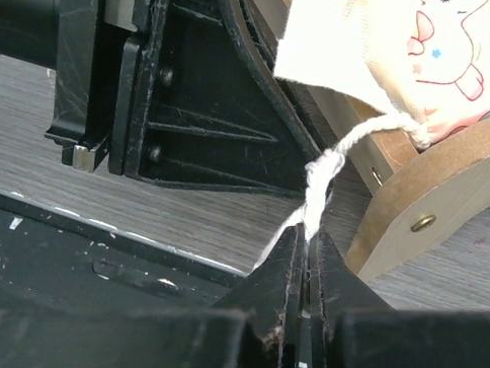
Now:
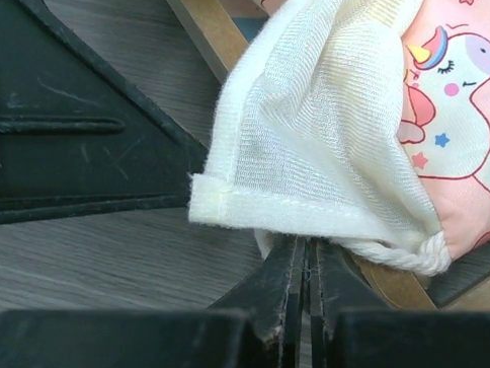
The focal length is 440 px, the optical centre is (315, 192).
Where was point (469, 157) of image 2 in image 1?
[454, 68]
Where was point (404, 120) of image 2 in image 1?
[410, 36]
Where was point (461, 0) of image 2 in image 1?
out of view
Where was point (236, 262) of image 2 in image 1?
hidden
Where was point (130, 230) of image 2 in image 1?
hidden
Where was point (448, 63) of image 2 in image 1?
out of view
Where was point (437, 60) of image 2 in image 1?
out of view
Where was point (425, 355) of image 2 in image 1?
on the gripper
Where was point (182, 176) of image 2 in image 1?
moved
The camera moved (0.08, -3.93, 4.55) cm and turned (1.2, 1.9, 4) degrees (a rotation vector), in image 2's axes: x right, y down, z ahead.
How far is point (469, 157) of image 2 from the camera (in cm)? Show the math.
In image 1: (454, 68)
Lens distortion: small
Corrected for the turn = (454, 68) rotated by (-1.2, -1.9, -4) degrees = (429, 70)
Parallax in y = 70 − 157 = -87 px
Pixels from centre = 70 − 192 = -122 px
Depth = (focal length × move down − pixels from centre × move ahead) / parallax = (440 × (-3.93) − (-122) × 4.55) / (-87) = (-1729.2 − (-555.1)) / (-87) = -1174.1 / (-87) = 13.5 cm
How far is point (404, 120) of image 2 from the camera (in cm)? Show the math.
In image 1: (410, 36)
Lens distortion: small
Corrected for the turn = (410, 36) rotated by (-1.2, -1.9, -4) degrees = (384, 42)
Parallax in y = 42 − 120 = -78 px
Pixels from centre = 42 − 192 = -150 px
Depth = (focal length × move down − pixels from centre × move ahead) / parallax = (440 × (-3.93) − (-150) × 4.55) / (-78) = (-1729.2 − (-682.5)) / (-78) = -1046.7 / (-78) = 13.4 cm
